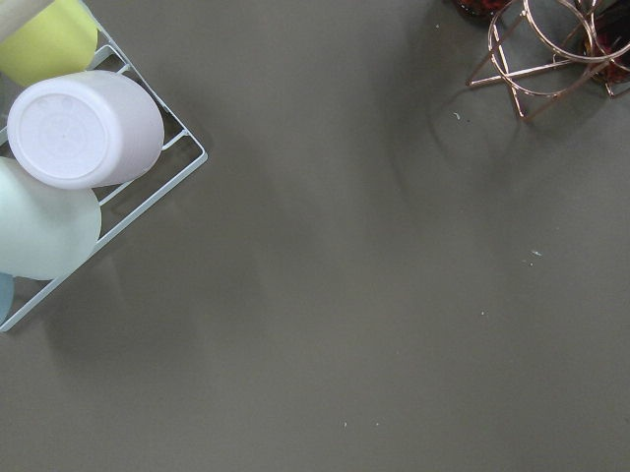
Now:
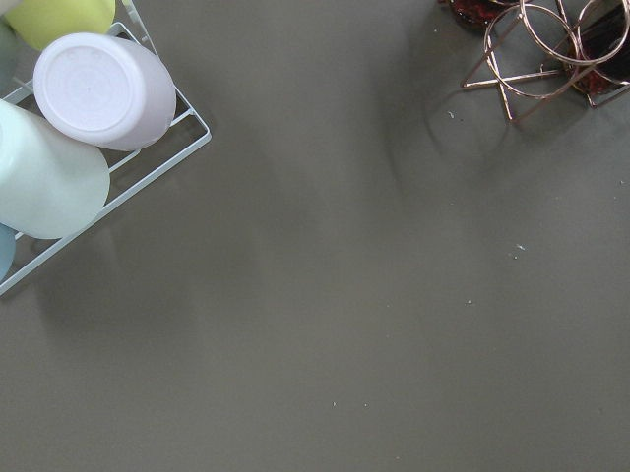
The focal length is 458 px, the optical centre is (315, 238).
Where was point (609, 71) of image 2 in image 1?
[626, 59]
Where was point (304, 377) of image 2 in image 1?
[314, 397]
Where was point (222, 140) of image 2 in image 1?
[220, 158]
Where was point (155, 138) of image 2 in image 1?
[144, 169]
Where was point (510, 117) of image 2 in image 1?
[521, 114]
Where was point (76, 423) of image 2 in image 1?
[90, 451]
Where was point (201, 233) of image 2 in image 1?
[202, 256]
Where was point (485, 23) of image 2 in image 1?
[491, 14]
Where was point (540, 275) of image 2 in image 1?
[559, 282]
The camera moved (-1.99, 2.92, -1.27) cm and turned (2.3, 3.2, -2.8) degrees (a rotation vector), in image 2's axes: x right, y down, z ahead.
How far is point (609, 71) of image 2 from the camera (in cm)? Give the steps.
Match in image 1: (626, 59)
Lens distortion: small
Without the rotation = (626, 59) rotated by (-2.3, -3.2, 2.8) degrees = (593, 100)
Shift in y = 100 - 71 = 29 px
Pixels from centre = 100 - 238 = -138 px
Depth = (focal length * move down - pixels from centre * move ahead) / shift = (458 * 2.92 - (-138) * (-1.27)) / 29 = (1337.36 - 175.26) / 29 = 1162.1 / 29 = 40.1 cm
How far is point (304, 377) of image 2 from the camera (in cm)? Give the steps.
Match in image 1: (314, 397)
Lens distortion: small
Without the rotation = (314, 397) rotated by (-2.3, -3.2, 2.8) degrees = (280, 417)
Shift in y = 417 - 377 = 40 px
Pixels from centre = 417 - 238 = 179 px
Depth = (focal length * move down - pixels from centre * move ahead) / shift = (458 * 2.92 - 179 * (-1.27)) / 40 = (1337.36 - (-227.33)) / 40 = 1564.69 / 40 = 39.1 cm
